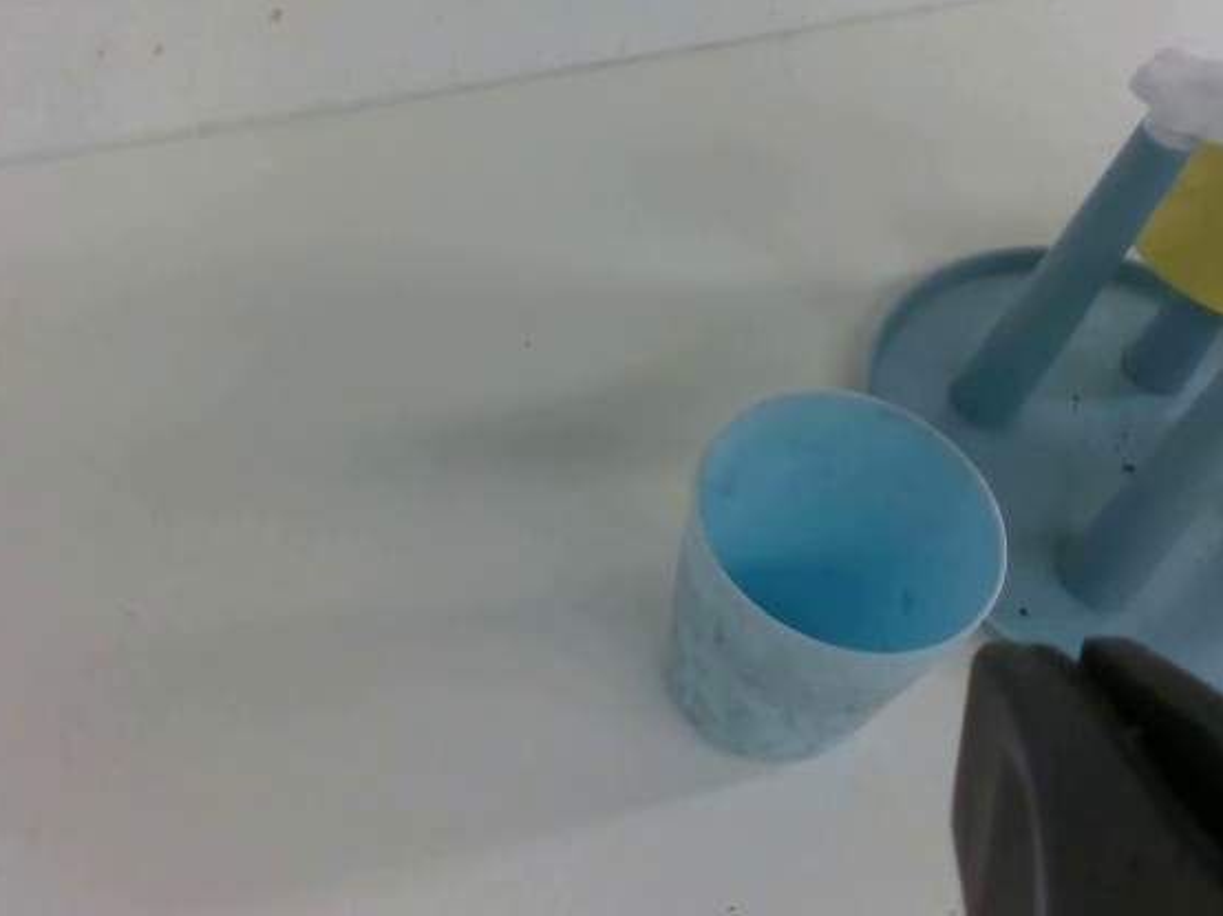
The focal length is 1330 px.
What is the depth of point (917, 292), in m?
0.519
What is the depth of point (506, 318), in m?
0.498
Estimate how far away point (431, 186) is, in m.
0.542
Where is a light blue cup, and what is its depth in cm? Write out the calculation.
Pixel: (846, 535)
Edges: (673, 687), (946, 439)
Apparent span = sqrt((946 - 673)**2 + (687 - 439)**2) = 369 px
Actual span ~ 10.7 cm
Depth = focal length * actual span / apparent span = 1330 * 10.7 / 369 = 38.6 cm
